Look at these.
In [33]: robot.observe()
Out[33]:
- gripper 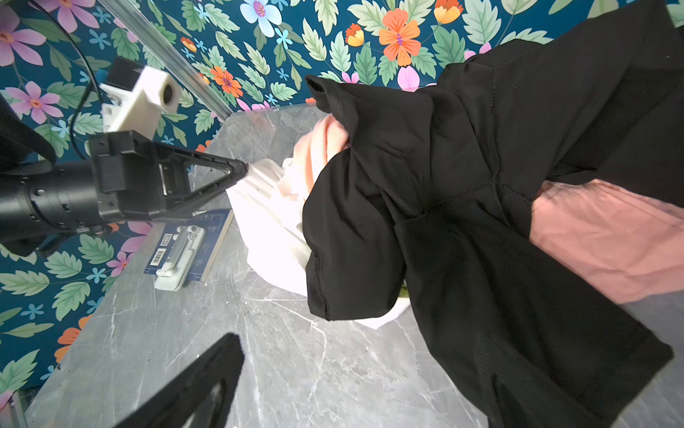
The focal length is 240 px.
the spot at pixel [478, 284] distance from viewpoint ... 8.1 inches
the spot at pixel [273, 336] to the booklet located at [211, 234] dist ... 9.7 inches
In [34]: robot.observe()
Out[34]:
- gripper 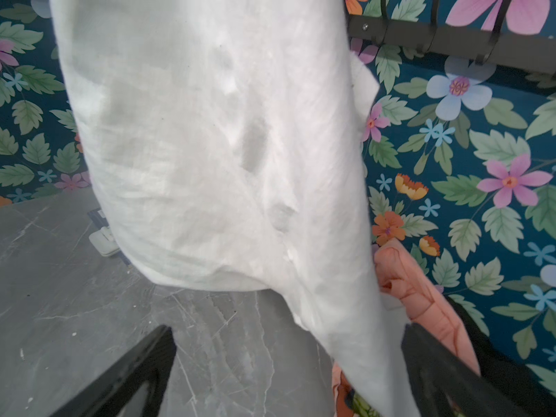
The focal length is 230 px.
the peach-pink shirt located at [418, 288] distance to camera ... 13.2 inches
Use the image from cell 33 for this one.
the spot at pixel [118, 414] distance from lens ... 13.8 inches
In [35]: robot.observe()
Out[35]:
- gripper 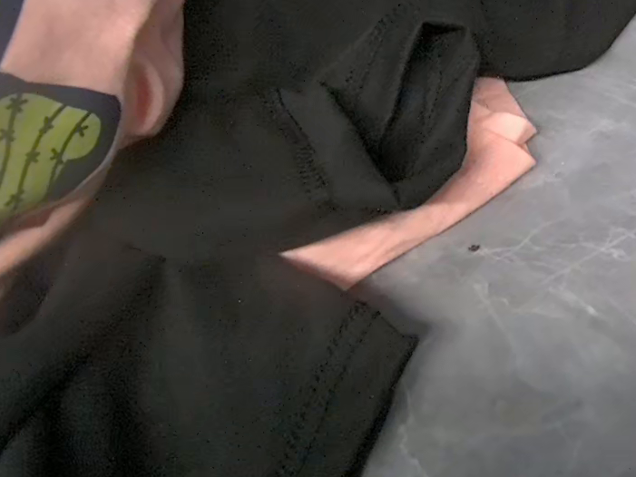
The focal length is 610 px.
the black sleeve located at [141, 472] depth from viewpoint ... 7.4 inches
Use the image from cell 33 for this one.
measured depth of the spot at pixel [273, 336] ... 12.2 inches
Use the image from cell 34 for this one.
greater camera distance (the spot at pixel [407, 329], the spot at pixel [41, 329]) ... The spot at pixel [41, 329]
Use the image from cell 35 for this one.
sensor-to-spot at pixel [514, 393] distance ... 7.2 inches
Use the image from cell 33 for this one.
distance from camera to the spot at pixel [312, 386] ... 10.3 inches
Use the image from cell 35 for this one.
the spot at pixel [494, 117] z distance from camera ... 8.9 inches
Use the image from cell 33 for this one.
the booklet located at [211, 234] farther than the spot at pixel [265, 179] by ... 7.6 inches
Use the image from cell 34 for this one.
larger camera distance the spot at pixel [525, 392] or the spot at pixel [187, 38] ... The spot at pixel [525, 392]
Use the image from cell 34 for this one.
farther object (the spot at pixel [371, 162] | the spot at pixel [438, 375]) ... The spot at pixel [371, 162]
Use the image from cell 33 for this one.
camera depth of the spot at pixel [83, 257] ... 21.3 inches
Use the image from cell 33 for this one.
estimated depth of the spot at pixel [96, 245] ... 22.0 inches
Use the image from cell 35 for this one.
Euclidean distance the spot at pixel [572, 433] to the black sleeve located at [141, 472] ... 4.5 inches
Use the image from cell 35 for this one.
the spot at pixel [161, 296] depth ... 8.3 inches
